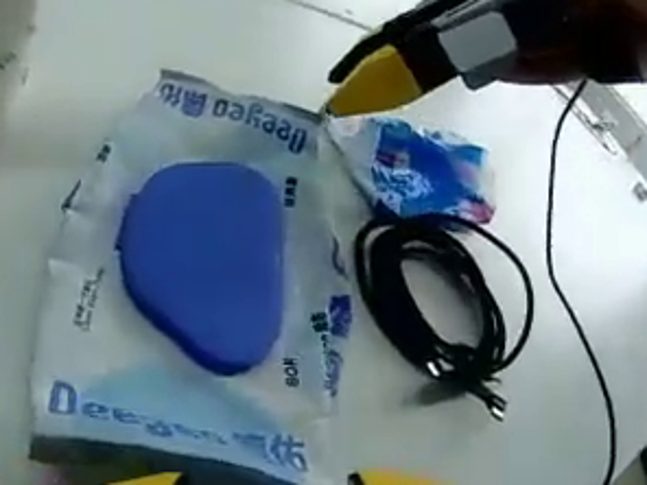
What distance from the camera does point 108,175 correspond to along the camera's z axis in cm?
18.2

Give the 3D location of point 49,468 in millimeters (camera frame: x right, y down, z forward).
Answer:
(-84, 70, 112)

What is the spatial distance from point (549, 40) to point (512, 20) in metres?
0.025

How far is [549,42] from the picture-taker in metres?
0.195

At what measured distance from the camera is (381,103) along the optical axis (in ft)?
0.730

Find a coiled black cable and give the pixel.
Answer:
(442, 302)

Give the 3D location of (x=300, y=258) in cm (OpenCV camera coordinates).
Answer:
(-1.1, 0.8, 22.2)

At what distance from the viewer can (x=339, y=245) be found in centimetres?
25.0

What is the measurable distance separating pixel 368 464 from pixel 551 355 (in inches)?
7.74

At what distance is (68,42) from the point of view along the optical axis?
0.248m

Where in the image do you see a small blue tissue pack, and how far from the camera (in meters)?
(425,169), 0.329 meters

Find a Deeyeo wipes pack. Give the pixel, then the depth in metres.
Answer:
(180,413), 0.138 metres

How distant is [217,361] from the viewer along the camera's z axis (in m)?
0.159

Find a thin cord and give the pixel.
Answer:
[569, 309]

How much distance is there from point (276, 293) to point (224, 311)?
2.9cm

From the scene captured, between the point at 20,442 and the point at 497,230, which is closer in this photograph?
the point at 20,442

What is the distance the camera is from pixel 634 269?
59.6 centimetres

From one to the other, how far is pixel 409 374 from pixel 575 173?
657mm

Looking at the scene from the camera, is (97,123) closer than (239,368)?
No

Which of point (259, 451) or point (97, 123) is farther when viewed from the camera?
point (97, 123)

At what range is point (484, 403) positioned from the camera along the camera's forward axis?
0.765 feet
